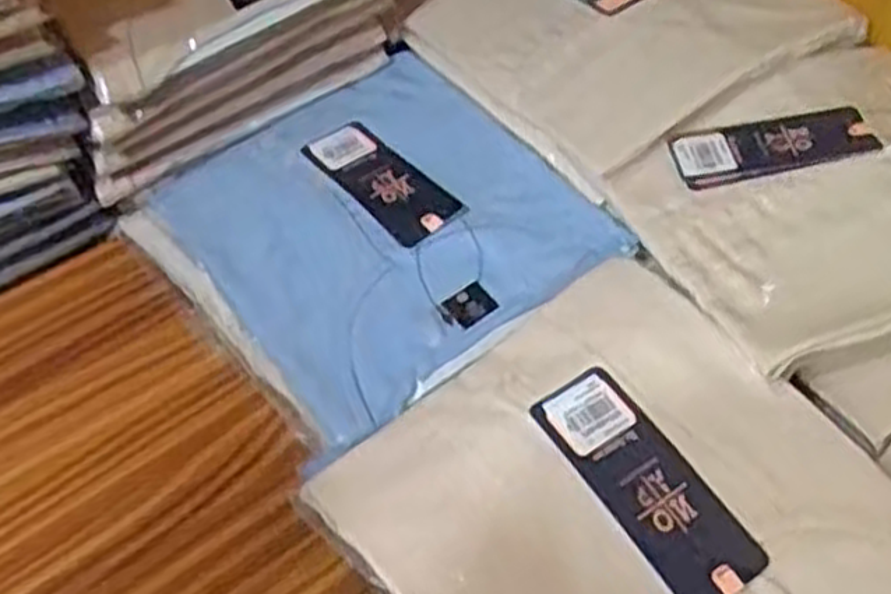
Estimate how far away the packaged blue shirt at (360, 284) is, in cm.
62.1
